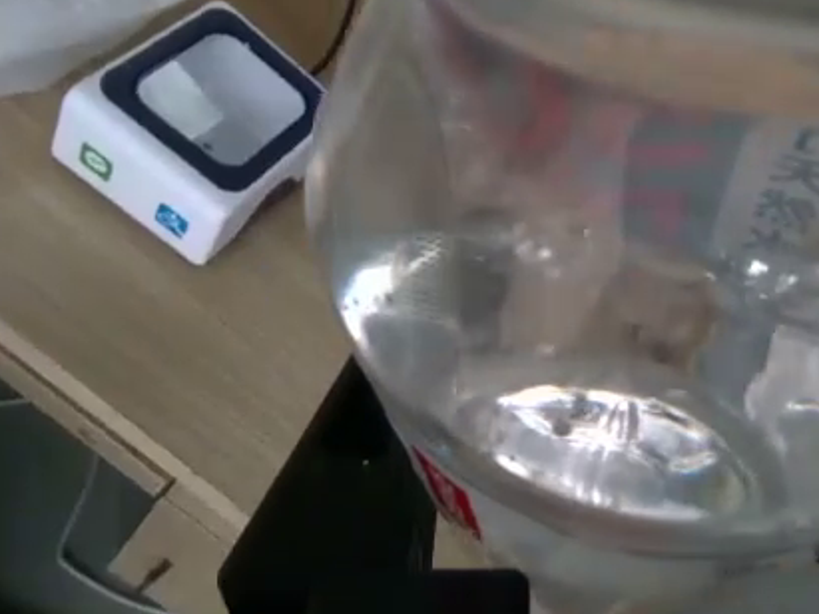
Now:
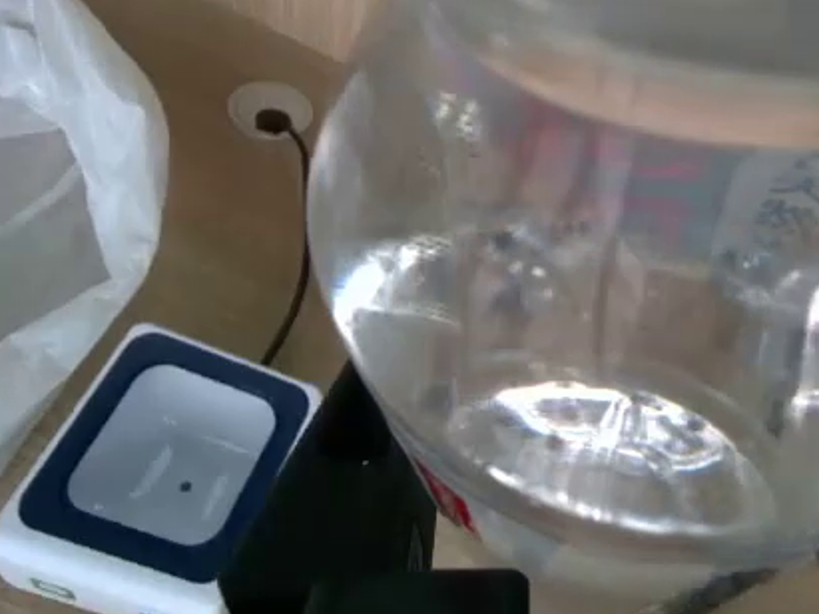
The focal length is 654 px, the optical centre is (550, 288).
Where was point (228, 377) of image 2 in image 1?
[275, 67]
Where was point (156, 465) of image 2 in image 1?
[206, 101]
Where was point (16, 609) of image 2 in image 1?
[51, 177]
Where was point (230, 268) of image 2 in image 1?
[275, 20]
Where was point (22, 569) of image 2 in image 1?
[86, 126]
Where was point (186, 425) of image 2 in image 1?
[235, 85]
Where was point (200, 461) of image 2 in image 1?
[239, 113]
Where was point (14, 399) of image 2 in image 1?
[118, 4]
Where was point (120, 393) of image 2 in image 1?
[192, 41]
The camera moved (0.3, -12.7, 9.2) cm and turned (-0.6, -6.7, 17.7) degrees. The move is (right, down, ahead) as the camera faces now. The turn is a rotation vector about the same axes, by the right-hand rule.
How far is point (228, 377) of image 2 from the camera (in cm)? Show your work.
Match in image 1: (275, 67)
Lens distortion: small
With the camera's turn undone = (275, 67) rotated by (0.6, 6.7, -17.7) degrees = (308, 149)
Shift in y = 149 - 377 = -228 px
Pixels from centre = 149 - 288 = -139 px
Depth = (focal length · move down - pixels from centre · move ahead) / shift = (654 · (-12.7) - (-139) · 9.2) / (-228) = (-8305.8 - (-1278.8)) / (-228) = -7027 / (-228) = 30.8 cm
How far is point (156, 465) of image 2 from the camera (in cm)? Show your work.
Match in image 1: (206, 101)
Lens distortion: small
With the camera's turn undone = (206, 101) rotated by (0.6, 6.7, -17.7) degrees = (258, 201)
Shift in y = 201 - 465 = -264 px
Pixels from centre = 201 - 288 = -87 px
Depth = (focal length · move down - pixels from centre · move ahead) / shift = (654 · (-12.7) - (-87) · 9.2) / (-264) = (-8305.8 - (-800.4)) / (-264) = -7505.4 / (-264) = 28.4 cm
